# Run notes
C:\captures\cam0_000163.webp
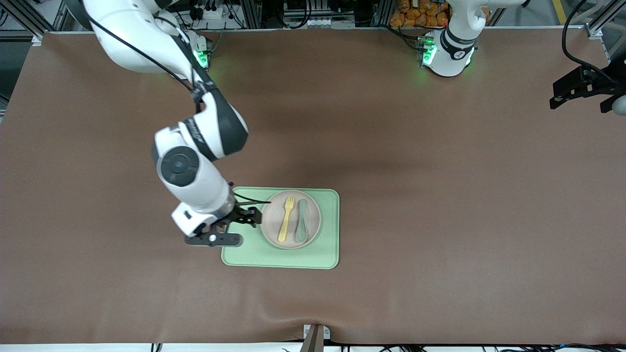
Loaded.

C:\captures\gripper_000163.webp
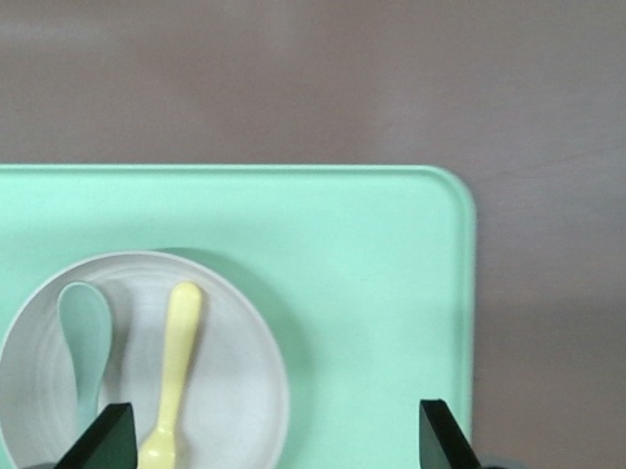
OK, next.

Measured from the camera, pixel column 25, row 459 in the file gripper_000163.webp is 34.2 cm away.
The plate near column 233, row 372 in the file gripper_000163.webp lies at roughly 34.9 cm from the camera.
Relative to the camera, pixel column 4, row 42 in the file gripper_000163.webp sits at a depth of 35.1 cm.
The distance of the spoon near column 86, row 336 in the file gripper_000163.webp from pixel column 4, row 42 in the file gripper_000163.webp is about 21.8 cm.
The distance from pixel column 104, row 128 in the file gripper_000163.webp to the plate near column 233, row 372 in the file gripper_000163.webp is 19.5 cm.
